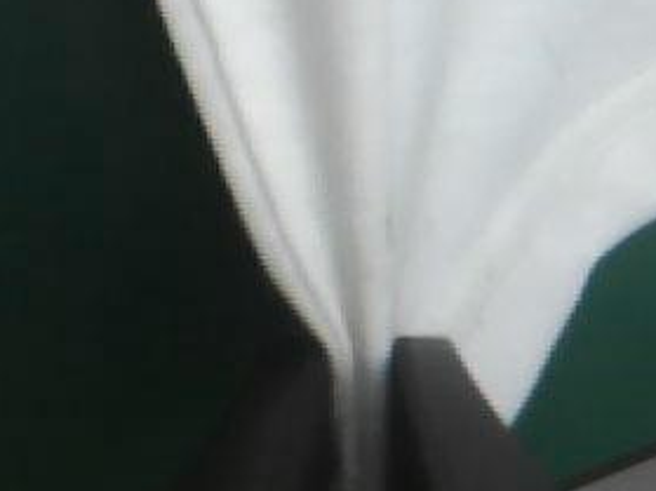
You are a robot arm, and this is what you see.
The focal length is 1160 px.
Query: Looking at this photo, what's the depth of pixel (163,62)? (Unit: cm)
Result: about 15.7 centimeters
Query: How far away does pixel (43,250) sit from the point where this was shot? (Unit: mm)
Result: about 161 millimeters
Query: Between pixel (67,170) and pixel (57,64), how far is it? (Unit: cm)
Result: about 1.4 centimeters
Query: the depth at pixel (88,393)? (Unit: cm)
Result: about 16.6 centimeters
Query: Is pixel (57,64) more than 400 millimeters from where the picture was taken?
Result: no
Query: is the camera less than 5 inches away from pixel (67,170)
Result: no
